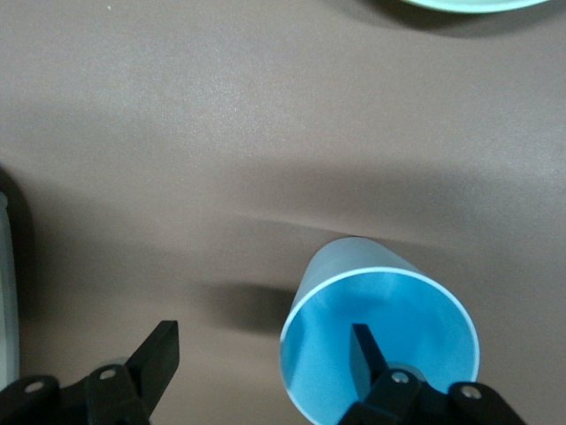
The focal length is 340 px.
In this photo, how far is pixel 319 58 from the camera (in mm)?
189

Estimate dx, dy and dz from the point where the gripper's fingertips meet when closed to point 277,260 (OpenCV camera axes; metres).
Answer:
(0.005, -0.035, 0.049)

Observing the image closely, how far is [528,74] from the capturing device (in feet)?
0.601

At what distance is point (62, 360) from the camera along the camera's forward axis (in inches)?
9.36

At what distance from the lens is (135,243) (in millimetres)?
217

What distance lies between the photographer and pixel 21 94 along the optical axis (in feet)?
0.666

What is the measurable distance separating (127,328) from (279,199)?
0.136 meters

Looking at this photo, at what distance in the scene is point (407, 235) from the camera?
0.674ft

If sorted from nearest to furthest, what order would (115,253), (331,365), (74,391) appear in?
(74,391)
(331,365)
(115,253)

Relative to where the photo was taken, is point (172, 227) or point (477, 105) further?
point (172, 227)

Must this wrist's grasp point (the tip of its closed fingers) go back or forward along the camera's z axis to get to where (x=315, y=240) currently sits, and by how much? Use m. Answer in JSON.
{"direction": "forward", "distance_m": 0.045}

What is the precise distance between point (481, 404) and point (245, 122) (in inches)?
6.60

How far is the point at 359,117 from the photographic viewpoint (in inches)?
7.62

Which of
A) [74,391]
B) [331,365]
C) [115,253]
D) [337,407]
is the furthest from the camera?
[115,253]

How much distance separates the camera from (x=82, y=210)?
0.706ft

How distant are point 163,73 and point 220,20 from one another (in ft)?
0.143

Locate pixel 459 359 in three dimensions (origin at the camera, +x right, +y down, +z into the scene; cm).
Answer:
(7.1, 5.8, 13.9)

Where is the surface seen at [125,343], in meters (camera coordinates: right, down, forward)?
(-0.110, 0.086, 0.232)

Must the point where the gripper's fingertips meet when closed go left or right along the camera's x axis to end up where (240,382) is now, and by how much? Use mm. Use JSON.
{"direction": "left", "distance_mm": 21}

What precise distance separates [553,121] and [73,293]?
0.309 meters

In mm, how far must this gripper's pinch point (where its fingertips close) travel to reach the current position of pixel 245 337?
66

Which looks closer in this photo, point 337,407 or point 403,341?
point 337,407

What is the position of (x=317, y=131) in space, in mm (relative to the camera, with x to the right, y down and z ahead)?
(18, -49, 197)

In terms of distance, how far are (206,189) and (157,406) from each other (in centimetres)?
16.0

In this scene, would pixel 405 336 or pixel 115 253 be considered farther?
pixel 115 253

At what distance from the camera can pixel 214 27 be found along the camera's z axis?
7.44 inches

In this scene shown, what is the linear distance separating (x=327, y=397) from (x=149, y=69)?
0.196 metres
